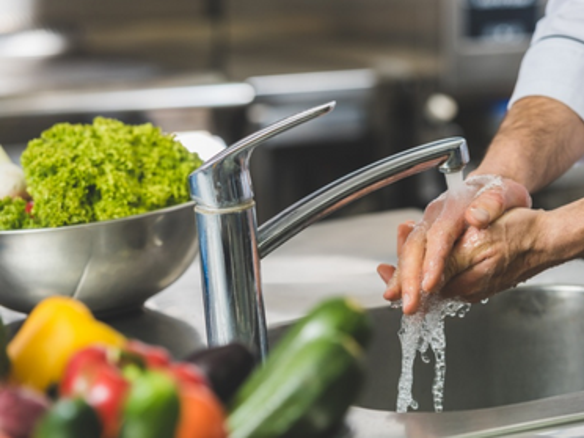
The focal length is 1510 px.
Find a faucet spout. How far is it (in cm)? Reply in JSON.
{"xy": [255, 244], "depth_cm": 129.8}
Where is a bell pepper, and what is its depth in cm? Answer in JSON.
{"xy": [55, 341], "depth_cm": 104.7}
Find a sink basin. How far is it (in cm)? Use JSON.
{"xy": [551, 349], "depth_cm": 166.4}
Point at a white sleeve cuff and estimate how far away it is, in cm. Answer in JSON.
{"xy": [576, 83], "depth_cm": 181.2}
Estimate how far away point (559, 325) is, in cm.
165.7
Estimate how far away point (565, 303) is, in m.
1.65
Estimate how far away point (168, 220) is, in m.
1.50
